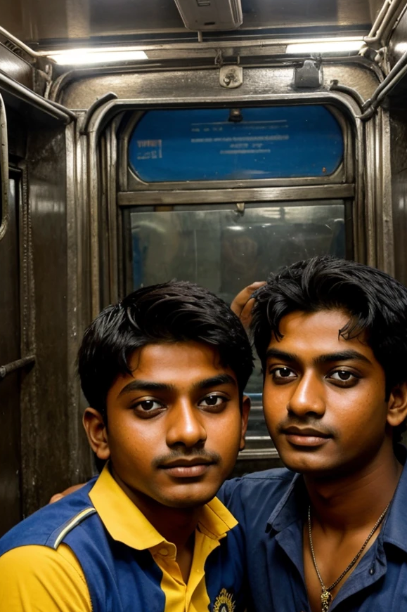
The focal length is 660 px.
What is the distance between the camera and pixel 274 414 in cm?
166

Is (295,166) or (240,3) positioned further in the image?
(295,166)

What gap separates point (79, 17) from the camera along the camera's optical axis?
10.8 feet

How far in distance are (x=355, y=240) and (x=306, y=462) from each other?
2379 millimetres

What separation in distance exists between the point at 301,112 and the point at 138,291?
7.96ft

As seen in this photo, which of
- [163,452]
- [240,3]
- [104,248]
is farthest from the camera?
[104,248]

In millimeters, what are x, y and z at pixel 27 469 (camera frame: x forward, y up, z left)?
(3810, -944, 1022)

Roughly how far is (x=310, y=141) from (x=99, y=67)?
130cm

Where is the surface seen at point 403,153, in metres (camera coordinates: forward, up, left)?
(3.28, 0.75, -0.98)

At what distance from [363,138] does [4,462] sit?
2.63 meters

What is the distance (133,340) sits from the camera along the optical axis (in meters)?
1.64

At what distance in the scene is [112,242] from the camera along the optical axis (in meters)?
3.90

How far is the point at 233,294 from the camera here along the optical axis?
13.0ft

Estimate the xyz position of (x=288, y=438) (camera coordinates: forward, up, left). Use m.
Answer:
(1.61, -0.32, -0.21)

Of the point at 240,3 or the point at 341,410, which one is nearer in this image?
the point at 341,410

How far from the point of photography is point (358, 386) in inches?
64.5

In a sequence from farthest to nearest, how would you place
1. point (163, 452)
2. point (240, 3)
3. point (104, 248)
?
point (104, 248)
point (240, 3)
point (163, 452)

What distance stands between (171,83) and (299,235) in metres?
1.16

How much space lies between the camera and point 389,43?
11.4 feet

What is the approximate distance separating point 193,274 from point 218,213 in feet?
1.28

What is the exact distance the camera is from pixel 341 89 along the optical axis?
3641 mm

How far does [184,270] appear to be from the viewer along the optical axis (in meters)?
3.98
